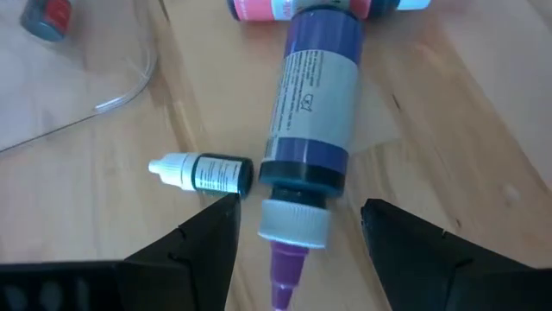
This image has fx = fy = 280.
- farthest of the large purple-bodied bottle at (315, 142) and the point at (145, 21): point at (145, 21)
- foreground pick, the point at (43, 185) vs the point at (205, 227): point at (205, 227)
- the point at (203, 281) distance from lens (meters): 0.07
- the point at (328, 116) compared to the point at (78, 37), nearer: point at (328, 116)
